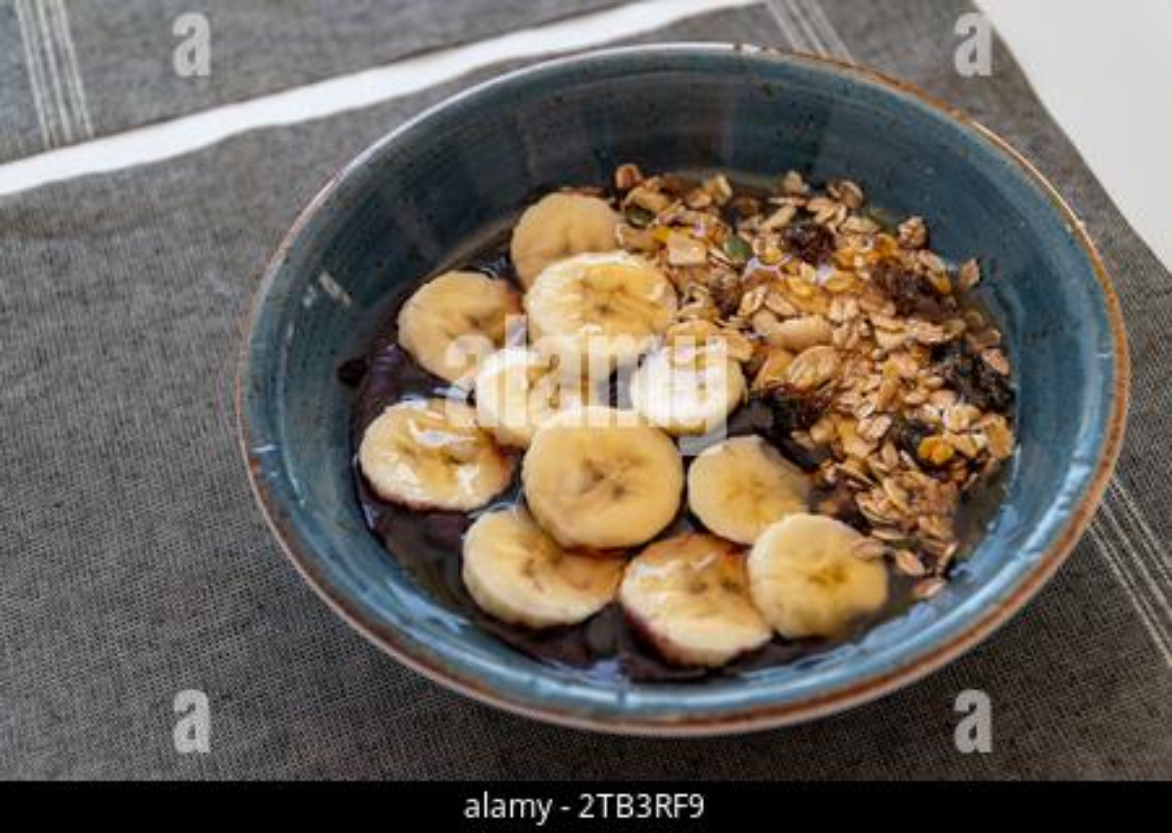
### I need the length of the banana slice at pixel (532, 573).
1.1 inches

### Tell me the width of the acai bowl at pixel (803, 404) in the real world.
6.9 inches

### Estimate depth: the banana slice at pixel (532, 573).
16.0 inches

